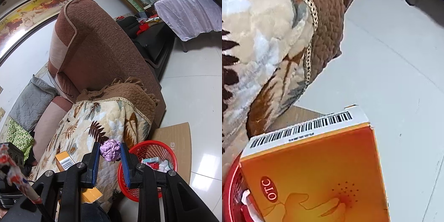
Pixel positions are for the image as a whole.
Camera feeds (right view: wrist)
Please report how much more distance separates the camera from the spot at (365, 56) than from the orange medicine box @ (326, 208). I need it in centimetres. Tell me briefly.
90.7 cm more distance.

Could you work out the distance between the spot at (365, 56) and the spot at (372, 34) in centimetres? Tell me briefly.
Just about 16.0 cm.

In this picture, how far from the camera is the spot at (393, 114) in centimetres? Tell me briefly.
88.4 cm.

